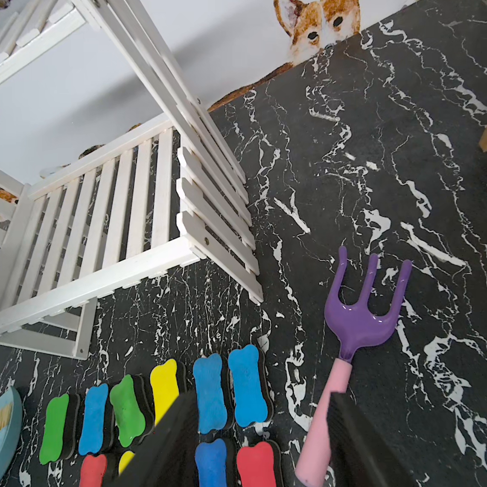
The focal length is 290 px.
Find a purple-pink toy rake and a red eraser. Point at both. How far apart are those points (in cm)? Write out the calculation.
Purple-pink toy rake: pixel (362, 330), depth ≈ 28.6 cm
Red eraser: pixel (257, 459), depth ≈ 26.7 cm
Gap in the image plane ≈ 15.0 cm
Depth gap = 28.6 - 26.7 = 1.9 cm
Straight-line distance = √(gap in the image plane² + depth gap²) = √(15.0² + 1.9²) = 15.1 cm
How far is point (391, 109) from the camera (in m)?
0.40
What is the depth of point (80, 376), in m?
0.42
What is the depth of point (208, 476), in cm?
27.8
